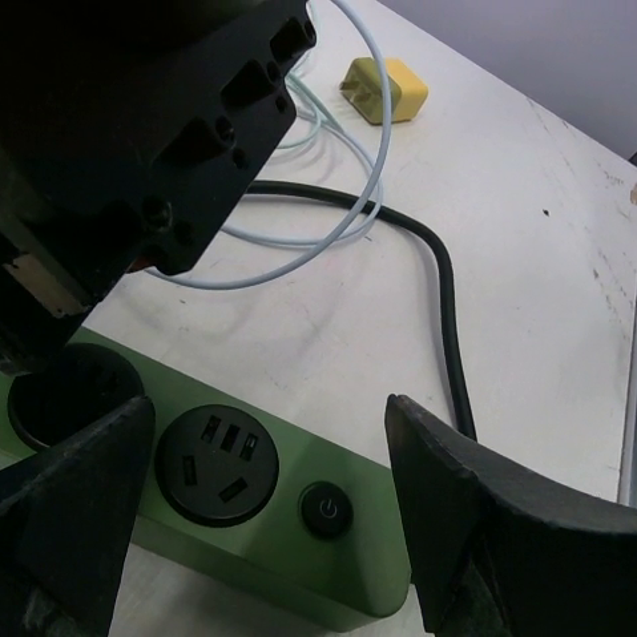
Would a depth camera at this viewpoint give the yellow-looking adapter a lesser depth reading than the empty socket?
No

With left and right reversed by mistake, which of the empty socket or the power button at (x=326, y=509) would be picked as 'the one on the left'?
The power button

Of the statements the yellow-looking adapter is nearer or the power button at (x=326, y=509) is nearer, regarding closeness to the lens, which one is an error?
The yellow-looking adapter is nearer

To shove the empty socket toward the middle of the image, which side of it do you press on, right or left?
Left

